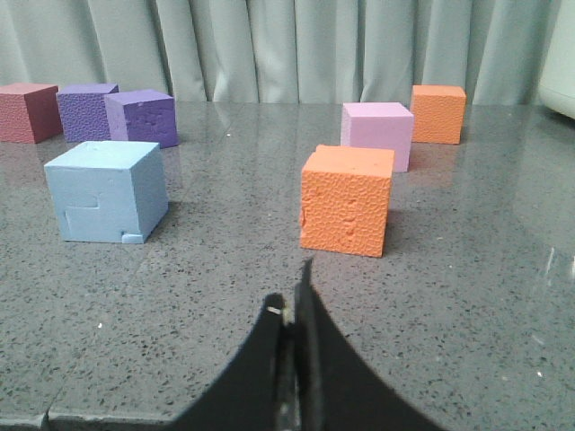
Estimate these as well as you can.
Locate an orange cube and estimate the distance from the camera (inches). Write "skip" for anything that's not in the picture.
x=347, y=201, 11.7 inches

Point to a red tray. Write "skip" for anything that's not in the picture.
skip

